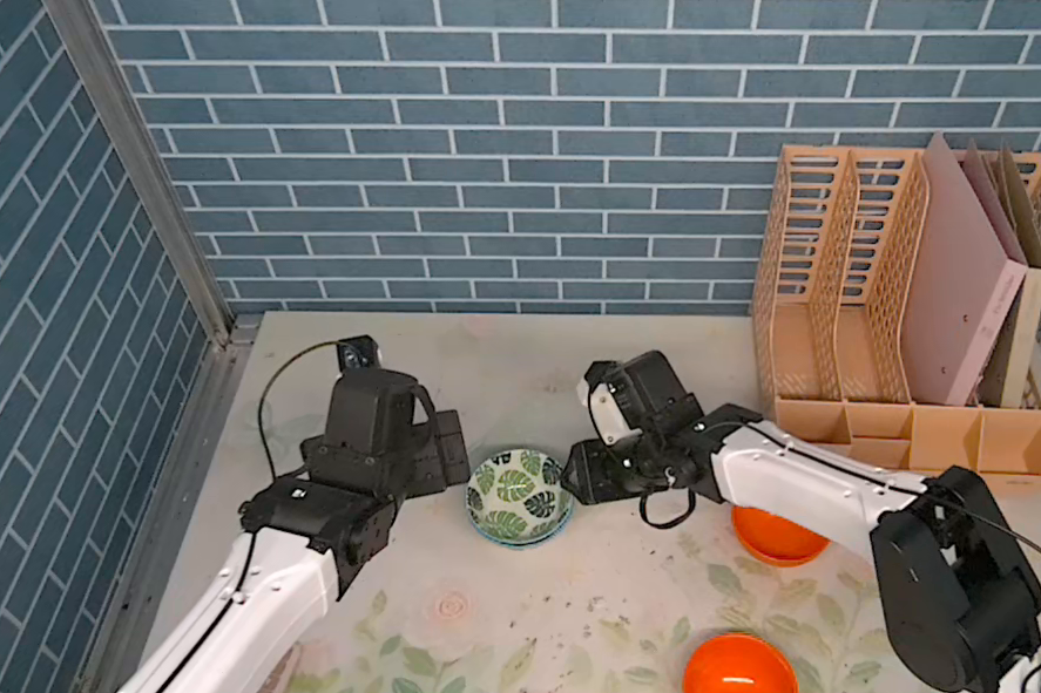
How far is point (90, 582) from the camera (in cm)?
96.4
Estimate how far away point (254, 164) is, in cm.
107.5
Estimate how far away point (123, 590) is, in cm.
101.7
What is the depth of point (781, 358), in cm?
118.0
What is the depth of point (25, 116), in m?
0.85
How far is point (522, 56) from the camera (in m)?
0.96
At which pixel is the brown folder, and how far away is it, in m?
(1008, 381), 0.991 m
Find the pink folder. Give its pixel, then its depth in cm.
(968, 283), 90.9 cm
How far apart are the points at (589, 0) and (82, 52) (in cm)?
54.8
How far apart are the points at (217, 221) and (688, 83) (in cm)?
63.6
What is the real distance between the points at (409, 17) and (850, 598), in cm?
80.3
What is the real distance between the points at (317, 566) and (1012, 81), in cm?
92.2
